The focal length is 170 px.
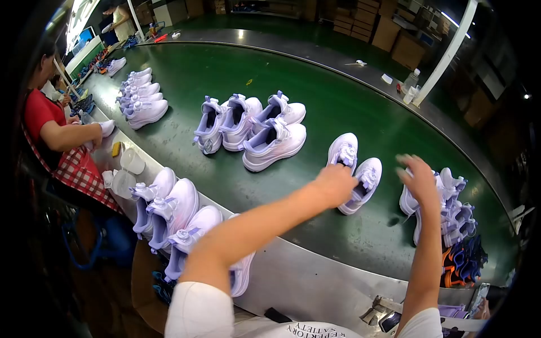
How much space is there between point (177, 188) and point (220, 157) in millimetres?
179

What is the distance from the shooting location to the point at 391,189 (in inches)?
20.67

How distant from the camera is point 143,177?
0.487 metres

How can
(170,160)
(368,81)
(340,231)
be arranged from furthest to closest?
(368,81)
(170,160)
(340,231)

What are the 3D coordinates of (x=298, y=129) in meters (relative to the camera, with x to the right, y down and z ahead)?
(0.072, -0.107, 0.537)

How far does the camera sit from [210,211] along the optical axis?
0.415 metres

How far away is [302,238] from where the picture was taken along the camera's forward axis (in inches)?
17.58

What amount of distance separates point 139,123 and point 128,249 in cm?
83.1

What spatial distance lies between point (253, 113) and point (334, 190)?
0.381m

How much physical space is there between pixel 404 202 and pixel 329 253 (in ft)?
1.033

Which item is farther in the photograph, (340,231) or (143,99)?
(143,99)

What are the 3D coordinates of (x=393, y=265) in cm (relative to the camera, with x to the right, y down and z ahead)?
(37.6, 32.7, 39.1)

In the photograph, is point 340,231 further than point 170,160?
No

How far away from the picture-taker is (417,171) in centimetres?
26.3

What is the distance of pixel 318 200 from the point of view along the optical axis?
0.264m

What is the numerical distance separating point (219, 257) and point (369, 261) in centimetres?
45.3

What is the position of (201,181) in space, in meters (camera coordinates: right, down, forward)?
(-0.234, 0.056, 0.511)

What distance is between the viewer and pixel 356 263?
16.02 inches

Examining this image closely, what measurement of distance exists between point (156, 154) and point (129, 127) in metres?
0.290

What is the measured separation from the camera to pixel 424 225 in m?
0.221

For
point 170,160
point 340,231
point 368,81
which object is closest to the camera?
point 340,231

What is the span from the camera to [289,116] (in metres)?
0.532
